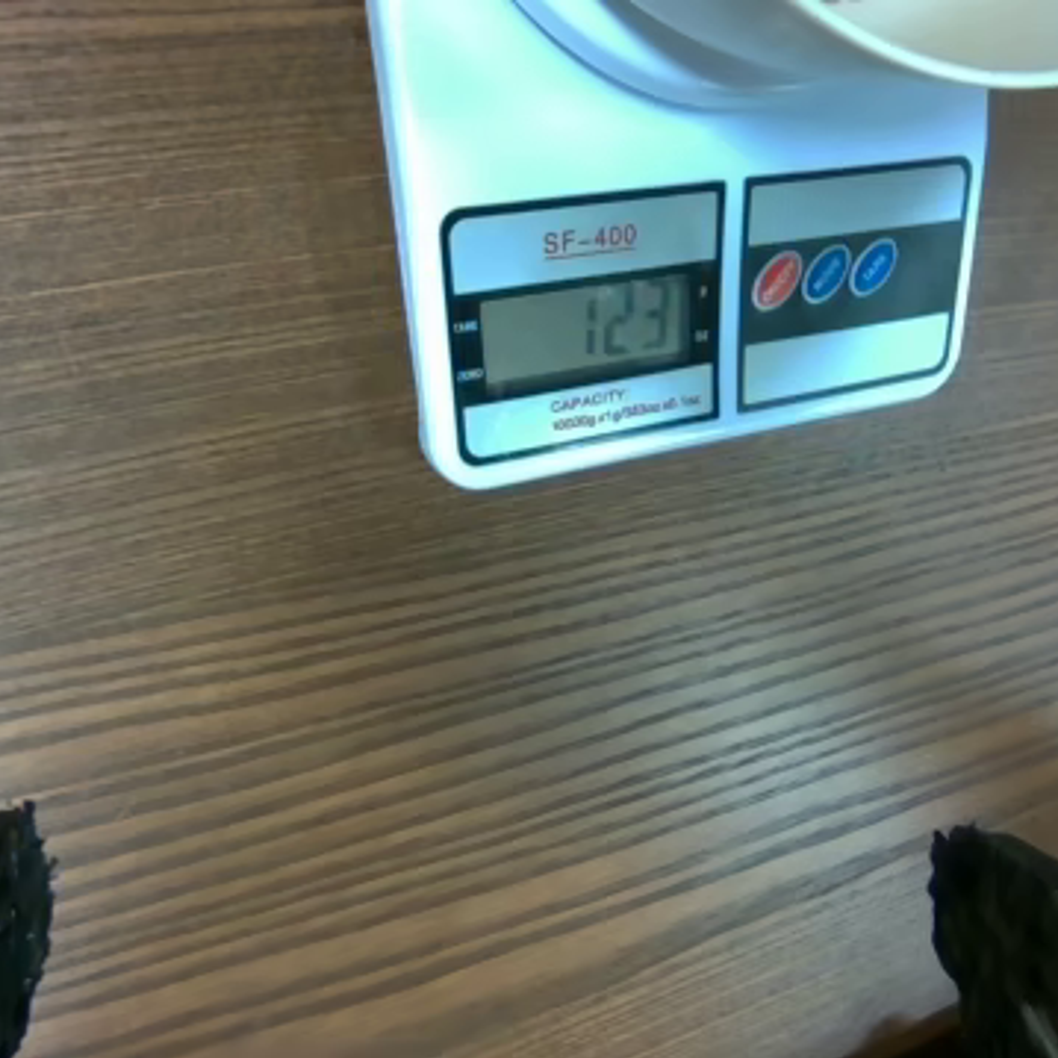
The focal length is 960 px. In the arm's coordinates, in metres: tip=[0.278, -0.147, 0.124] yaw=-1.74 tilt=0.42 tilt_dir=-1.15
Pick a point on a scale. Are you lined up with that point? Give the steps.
Scale: at (685, 216)
Spot straight below the gripper: (299, 547)
Error right in the picture ≈ 0.084 m
Error up in the picture ≈ 0.075 m
Picture right, in the arm's axes = (cos(yaw), sin(yaw)) = (cos(-1.74), sin(-1.74)) = (-0.168, -0.986)
Picture up, in the arm's axes = (-sin(yaw), cos(yaw)) = (0.986, -0.168)
Move = error right × picture right + error up × picture up = 0.084 × (-0.168, -0.986) + 0.075 × (0.986, -0.168) = (0.060, -0.095) m
Goal = tip + move = (0.278, -0.147) + (0.060, -0.095) = (0.338, -0.242) m
Length of the move = √(0.060² + (-0.095)²) = 0.112 m
Lined up (within 0.02 m)? 0.112 ≥ 0.02, so no
